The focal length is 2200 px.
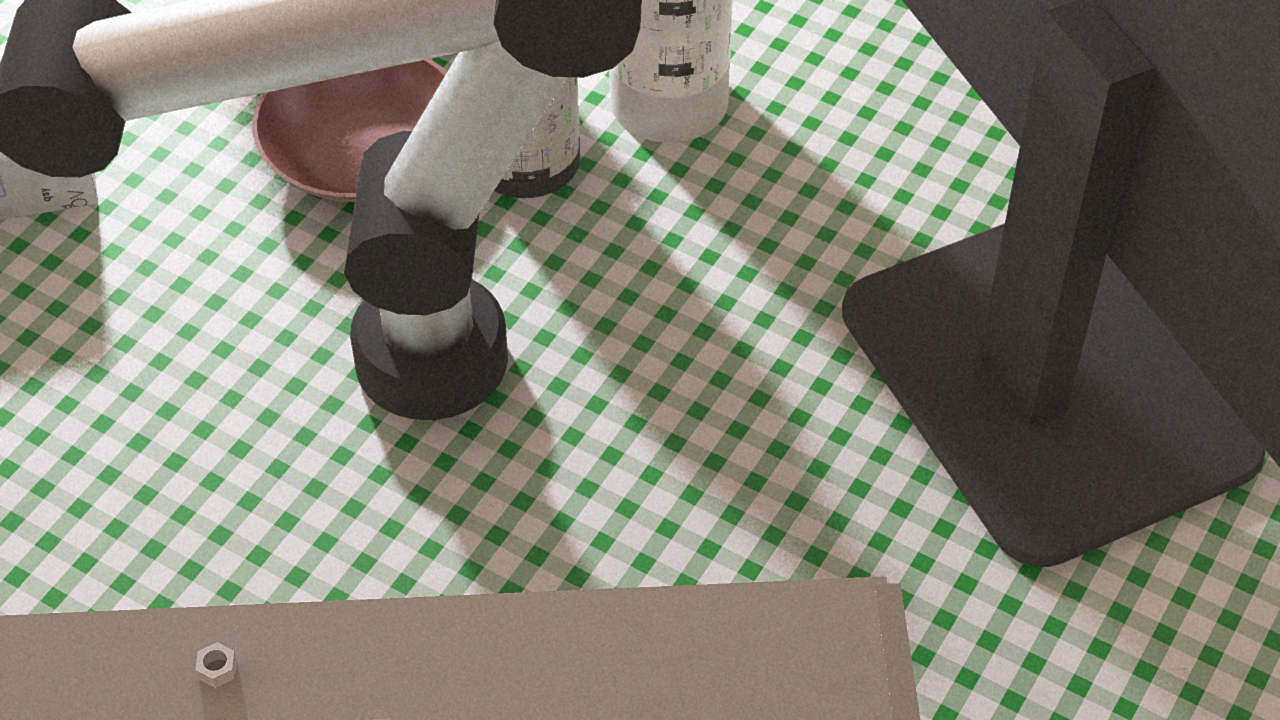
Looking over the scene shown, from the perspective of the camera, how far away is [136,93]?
1102mm

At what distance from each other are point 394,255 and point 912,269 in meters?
0.333

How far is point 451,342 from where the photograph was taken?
123.3 centimetres

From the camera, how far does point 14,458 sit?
1240 millimetres

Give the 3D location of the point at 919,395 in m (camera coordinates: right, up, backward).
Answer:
(0.159, -0.020, -1.255)

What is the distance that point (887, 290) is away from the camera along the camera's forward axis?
1302 mm

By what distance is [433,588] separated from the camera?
1187 mm

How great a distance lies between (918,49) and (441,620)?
759mm

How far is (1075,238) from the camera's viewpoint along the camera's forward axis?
1.116 m

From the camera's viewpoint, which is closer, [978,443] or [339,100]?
[978,443]

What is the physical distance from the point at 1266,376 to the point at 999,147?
37.9 centimetres

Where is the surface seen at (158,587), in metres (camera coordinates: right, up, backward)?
(-0.260, -0.123, -1.188)

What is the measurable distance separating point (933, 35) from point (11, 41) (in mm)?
500

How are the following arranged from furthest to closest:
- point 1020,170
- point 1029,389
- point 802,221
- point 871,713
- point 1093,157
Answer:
point 802,221 > point 1029,389 > point 1020,170 > point 1093,157 > point 871,713

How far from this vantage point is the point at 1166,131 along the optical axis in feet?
3.439

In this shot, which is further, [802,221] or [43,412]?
[802,221]

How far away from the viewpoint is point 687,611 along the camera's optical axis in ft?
2.601
